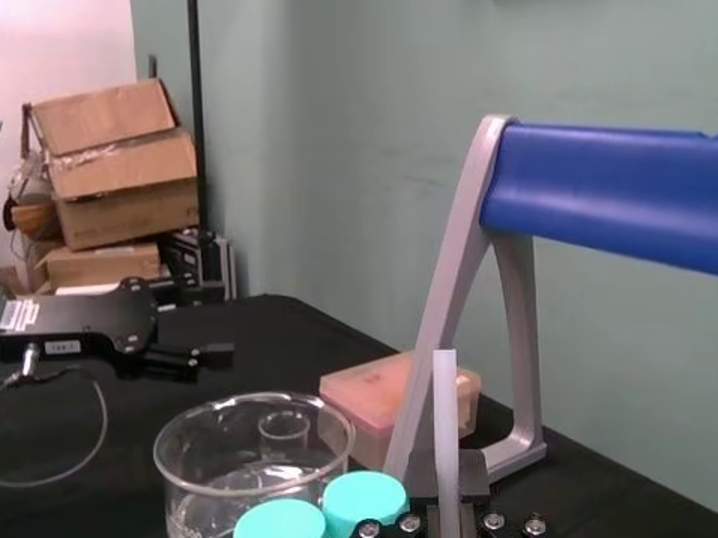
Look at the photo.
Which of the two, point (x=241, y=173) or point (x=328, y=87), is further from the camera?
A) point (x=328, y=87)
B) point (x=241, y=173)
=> B) point (x=241, y=173)
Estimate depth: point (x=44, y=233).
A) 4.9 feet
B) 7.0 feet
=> B) 7.0 feet
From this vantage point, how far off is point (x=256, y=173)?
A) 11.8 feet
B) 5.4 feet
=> B) 5.4 feet
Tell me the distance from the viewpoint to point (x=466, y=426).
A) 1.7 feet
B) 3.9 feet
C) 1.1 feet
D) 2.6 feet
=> A) 1.7 feet
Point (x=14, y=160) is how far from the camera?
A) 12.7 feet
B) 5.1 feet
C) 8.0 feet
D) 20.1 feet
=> C) 8.0 feet
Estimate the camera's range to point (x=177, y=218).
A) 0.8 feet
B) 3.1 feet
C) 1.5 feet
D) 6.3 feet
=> D) 6.3 feet
